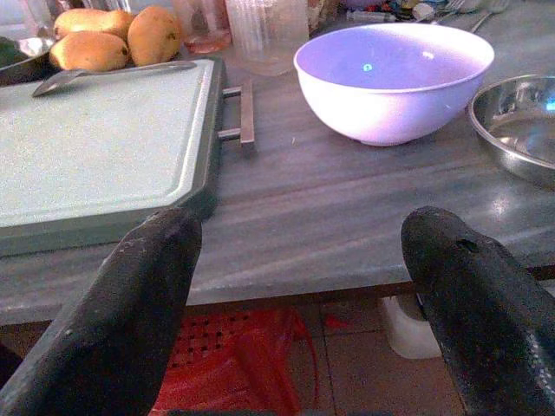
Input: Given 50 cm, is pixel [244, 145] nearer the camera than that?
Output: yes
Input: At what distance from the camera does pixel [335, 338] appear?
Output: 0.896 m
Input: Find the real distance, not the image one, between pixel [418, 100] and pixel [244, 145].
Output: 0.129 m
